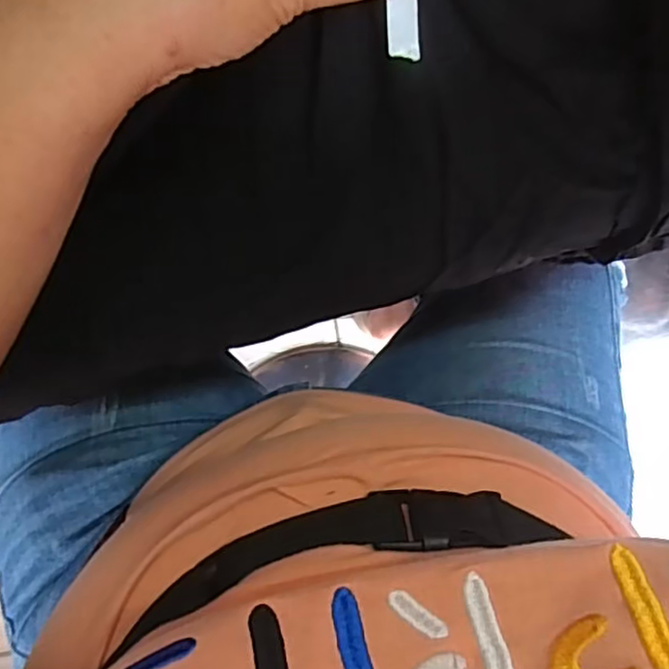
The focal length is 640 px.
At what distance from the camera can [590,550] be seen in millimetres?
192

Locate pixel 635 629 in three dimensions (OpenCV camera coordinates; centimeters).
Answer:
(7.8, 7.7, 16.7)

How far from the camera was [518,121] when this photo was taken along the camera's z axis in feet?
0.824

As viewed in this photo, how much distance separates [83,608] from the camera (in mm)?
272

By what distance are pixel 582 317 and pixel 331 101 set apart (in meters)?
0.305

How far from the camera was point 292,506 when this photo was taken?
0.264 meters

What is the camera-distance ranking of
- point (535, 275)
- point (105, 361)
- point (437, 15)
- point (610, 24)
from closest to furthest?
point (437, 15)
point (610, 24)
point (105, 361)
point (535, 275)

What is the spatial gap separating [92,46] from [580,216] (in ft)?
0.694

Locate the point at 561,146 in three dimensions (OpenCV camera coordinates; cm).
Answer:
(9.4, -7.8, 25.9)

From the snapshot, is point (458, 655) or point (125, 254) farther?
point (125, 254)

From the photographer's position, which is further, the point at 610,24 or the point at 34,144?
the point at 610,24

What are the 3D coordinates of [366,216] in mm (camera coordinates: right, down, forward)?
(13, -50, 265)

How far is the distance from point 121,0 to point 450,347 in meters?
0.350

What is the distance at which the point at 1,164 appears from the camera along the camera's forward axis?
15.7 centimetres

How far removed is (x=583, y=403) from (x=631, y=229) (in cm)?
18.6

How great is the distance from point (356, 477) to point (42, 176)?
168mm

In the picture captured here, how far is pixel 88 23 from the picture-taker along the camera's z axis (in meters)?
0.152

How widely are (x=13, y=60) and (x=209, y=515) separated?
0.184 metres

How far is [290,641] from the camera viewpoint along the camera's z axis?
17.6 cm

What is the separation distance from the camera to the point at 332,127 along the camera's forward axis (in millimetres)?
242

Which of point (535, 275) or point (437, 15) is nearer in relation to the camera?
point (437, 15)

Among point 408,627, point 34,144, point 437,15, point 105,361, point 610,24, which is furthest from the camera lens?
point 105,361

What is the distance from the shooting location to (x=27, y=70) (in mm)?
149
